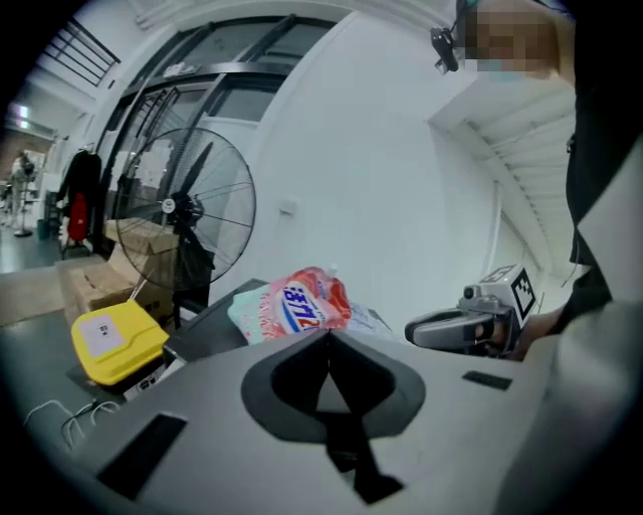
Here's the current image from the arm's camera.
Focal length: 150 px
How much larger is the depth of the spot at pixel <402, 243> than that of the pouch at <300, 308>? Answer in cm.
67.1 cm farther.
Estimate how far from the lens the spot at pixel <404, 290> is. Answer in cm.
That's 103.9 cm.
How far away does the spot at pixel <213, 154> sit from the point where this was shot? Answer in cm.
That's 53.4 cm.
How far back from the lens is the spot at pixel <214, 187>? Answer in cm.
The spot at pixel <214, 187> sits about 62.1 cm away.
How much distance separates the camera from the spot at pixel <428, 173>? Answer in cm.
I'd say 94.4 cm.
